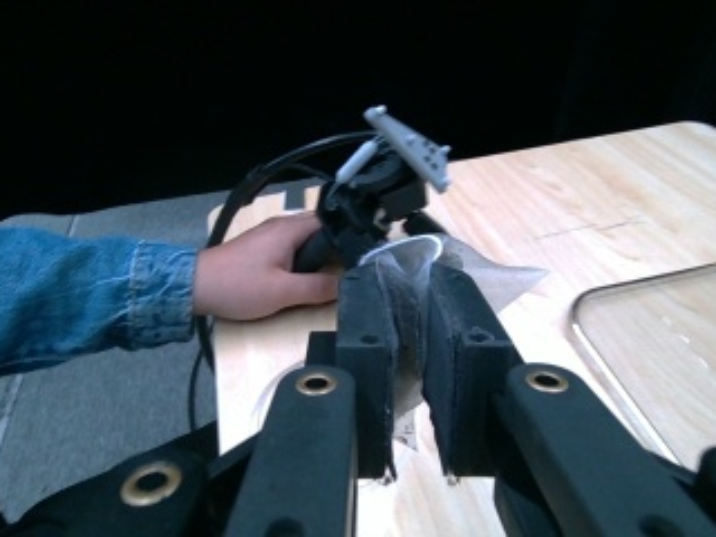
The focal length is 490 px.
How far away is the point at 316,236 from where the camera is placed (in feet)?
1.201

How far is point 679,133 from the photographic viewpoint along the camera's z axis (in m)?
0.574

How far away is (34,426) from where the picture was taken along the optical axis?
3.434 feet

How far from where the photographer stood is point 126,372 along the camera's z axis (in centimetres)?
114.9

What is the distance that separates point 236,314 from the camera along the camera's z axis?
0.356 metres

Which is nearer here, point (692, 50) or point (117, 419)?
point (117, 419)

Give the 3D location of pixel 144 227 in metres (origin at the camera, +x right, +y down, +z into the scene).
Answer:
(-0.696, -0.135, 1.583)

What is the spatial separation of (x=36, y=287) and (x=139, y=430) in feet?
2.747

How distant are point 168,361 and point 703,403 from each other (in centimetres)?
110.7

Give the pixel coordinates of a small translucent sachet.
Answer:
[495, 274]

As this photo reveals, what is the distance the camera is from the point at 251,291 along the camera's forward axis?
349 mm

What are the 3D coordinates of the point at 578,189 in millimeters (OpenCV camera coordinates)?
(225, -81, 495)

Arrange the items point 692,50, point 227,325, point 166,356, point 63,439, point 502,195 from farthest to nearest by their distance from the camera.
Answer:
point 692,50 > point 166,356 > point 63,439 > point 502,195 > point 227,325

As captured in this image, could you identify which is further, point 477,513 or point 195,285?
point 195,285

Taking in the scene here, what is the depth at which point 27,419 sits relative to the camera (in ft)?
3.477

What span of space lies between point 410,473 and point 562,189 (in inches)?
13.55

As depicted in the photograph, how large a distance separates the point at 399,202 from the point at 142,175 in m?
1.228

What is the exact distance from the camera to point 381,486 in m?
0.273
